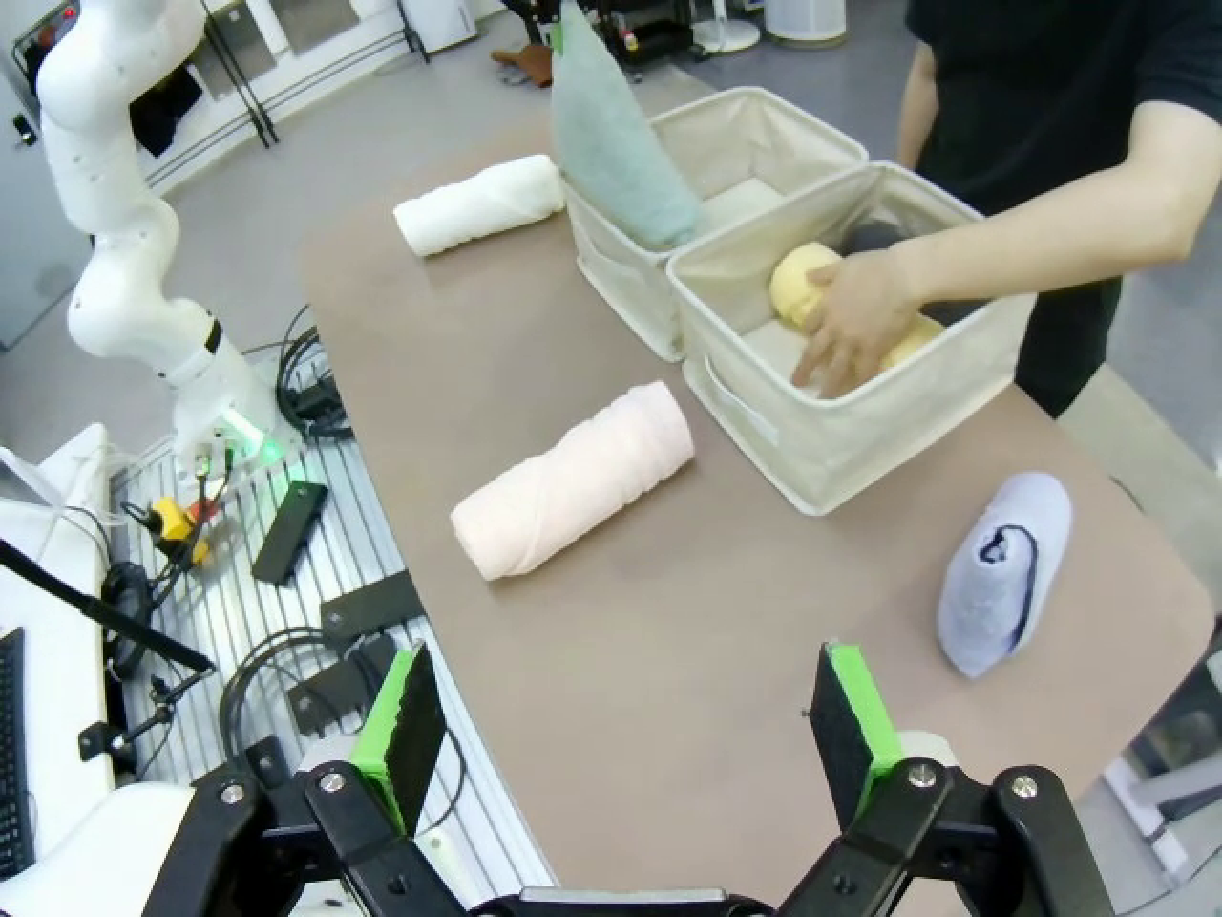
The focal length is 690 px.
- Suppose a person claims the pink terry roll at (x=524, y=516) is farther from the lens than the white roll at (x=520, y=191). Is that person wrong or right?
- Wrong.
- If someone denied that the pink terry roll at (x=524, y=516) is farther from the camera than the white roll at (x=520, y=191), would they be right or wrong?
- Right.
